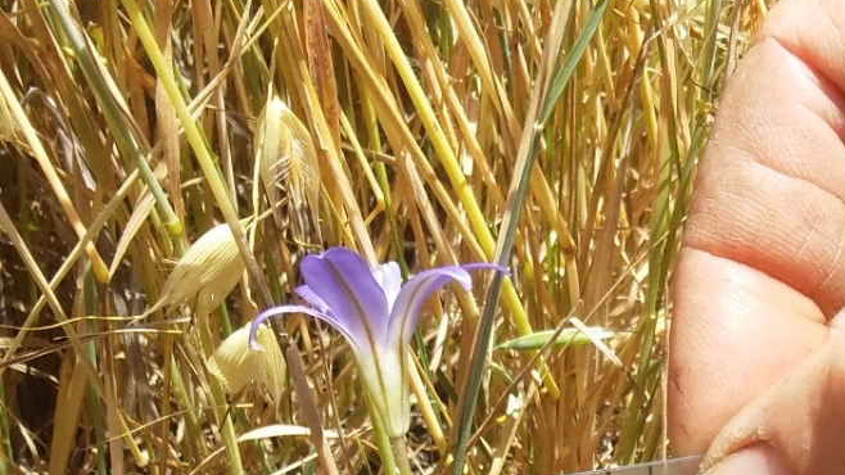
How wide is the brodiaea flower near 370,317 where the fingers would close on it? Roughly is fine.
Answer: 34 millimeters
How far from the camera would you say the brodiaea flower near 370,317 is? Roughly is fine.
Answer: 259 millimeters
